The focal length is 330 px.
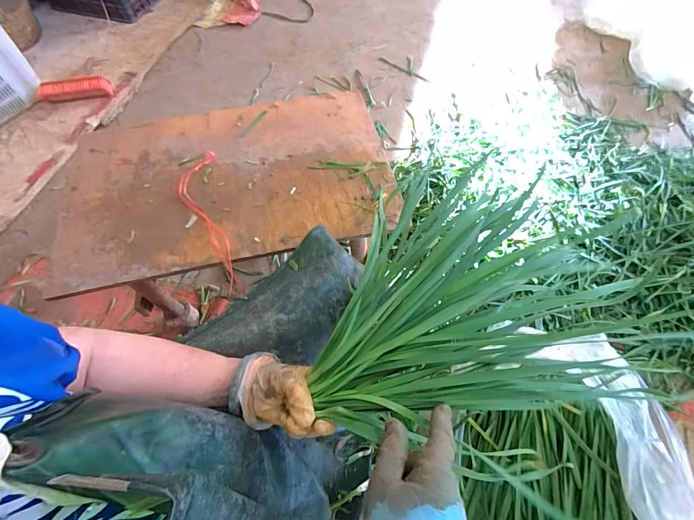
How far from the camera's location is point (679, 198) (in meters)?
0.96

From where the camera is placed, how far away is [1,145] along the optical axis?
118.1 cm

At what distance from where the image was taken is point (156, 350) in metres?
0.37

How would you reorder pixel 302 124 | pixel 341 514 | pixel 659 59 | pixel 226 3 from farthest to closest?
pixel 226 3 → pixel 659 59 → pixel 302 124 → pixel 341 514

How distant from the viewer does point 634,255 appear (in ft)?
2.88

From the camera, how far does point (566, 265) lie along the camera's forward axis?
0.87 m

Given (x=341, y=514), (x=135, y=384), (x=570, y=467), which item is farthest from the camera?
(x=570, y=467)

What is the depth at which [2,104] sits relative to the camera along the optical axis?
1173 millimetres

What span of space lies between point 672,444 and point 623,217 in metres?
0.62

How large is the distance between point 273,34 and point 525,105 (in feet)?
3.64

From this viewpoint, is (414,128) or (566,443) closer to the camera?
(566,443)

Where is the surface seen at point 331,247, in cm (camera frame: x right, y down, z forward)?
(-2.2, -1.8, 46.8)

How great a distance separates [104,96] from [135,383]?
1382 mm

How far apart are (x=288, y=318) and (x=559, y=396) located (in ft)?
0.99

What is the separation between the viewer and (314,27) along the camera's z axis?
1.48 metres

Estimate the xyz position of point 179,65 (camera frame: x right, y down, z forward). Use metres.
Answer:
(-0.696, -0.810, 1.378)

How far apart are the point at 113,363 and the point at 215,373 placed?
0.10 metres

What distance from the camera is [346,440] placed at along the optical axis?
0.48 m

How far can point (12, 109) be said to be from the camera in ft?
3.98

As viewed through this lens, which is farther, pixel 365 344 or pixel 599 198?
pixel 599 198

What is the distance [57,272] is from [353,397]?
552mm

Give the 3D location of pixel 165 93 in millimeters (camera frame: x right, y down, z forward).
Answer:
(-729, -672, 1330)

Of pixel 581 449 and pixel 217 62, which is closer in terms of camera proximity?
pixel 581 449
